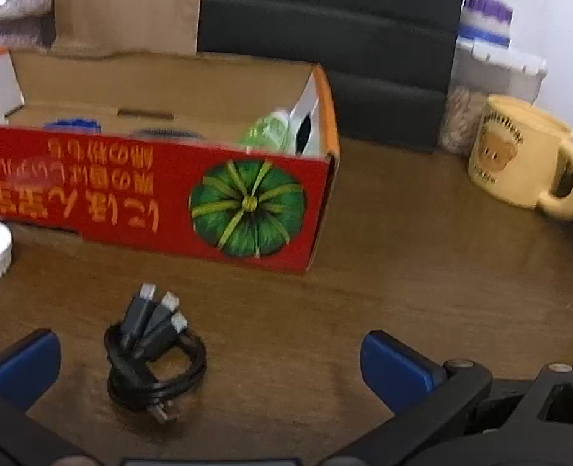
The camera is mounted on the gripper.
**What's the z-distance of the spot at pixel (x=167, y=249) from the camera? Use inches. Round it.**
Maybe 10 in.

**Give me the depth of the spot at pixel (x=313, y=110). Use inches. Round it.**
13 in, roughly.

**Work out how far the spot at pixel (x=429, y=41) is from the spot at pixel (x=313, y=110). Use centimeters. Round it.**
About 17 cm apart.

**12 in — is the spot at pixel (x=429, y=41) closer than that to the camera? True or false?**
false

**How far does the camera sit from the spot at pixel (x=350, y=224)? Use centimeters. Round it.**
The spot at pixel (x=350, y=224) sits about 31 cm away.

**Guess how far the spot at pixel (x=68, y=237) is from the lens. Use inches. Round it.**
It's roughly 10 in from the lens.

